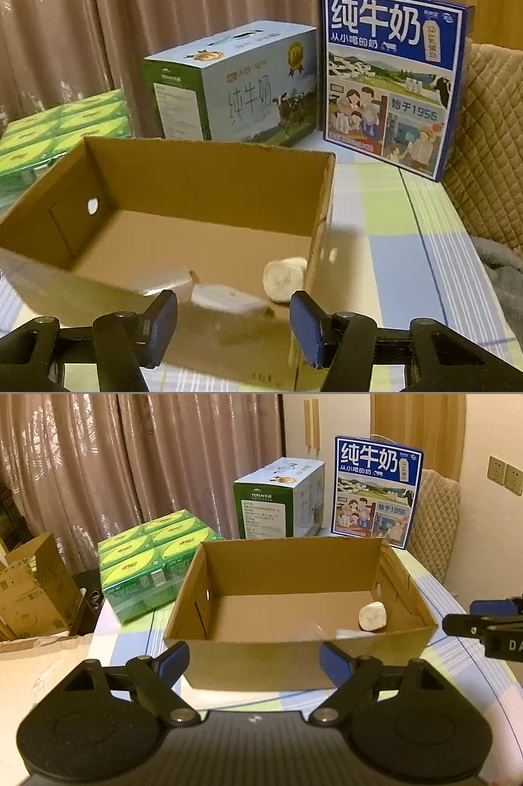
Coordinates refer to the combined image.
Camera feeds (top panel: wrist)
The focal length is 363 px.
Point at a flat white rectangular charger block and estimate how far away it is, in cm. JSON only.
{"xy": [222, 298], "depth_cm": 34.8}
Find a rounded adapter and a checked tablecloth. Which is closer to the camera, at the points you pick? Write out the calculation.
Rounded adapter: at (283, 273), depth ≈ 36.9 cm
Checked tablecloth: at (394, 225), depth ≈ 45.8 cm
Depths: 36.9 < 45.8
Closer: rounded adapter
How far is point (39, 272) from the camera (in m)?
0.293
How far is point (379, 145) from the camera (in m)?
0.558
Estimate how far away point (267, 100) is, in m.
0.530
